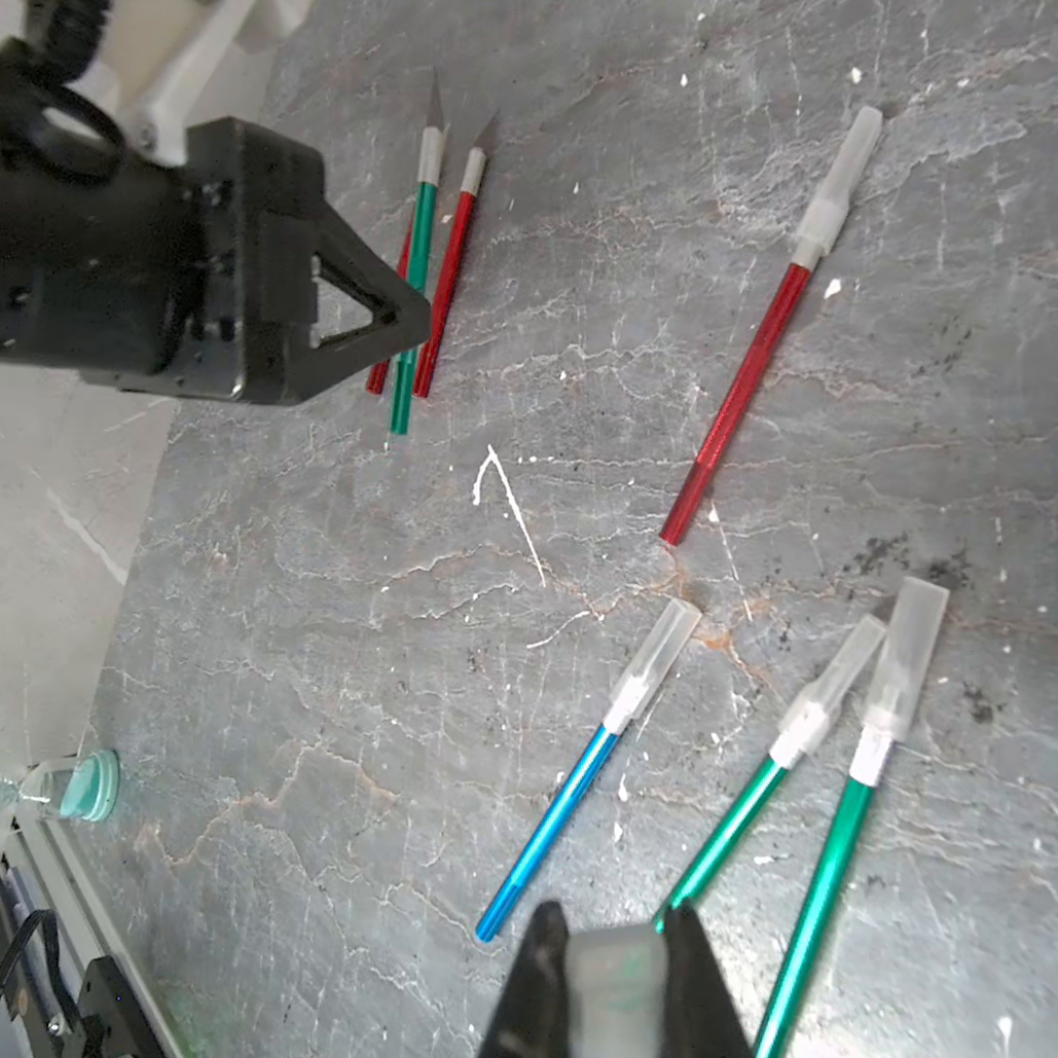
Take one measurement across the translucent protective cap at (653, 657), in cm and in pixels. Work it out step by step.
Actual size ~ 4.9 cm
Edge pixels: (610, 730), (687, 602)
Size in pixels = sqrt((687 - 610)**2 + (730 - 602)**2) = 149 px
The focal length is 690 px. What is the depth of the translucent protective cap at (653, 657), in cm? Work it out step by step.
Depth = focal length * actual size / size in pixels = 690 * 4.9 / 149 = 22.7 cm
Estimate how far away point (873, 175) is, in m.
0.220
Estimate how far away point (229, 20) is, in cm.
19.2
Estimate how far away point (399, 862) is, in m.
0.296
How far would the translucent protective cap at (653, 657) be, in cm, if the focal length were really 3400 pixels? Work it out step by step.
Depth = focal length * actual size / size in pixels = 3400 * 4.9 / 149 = 111.8 cm
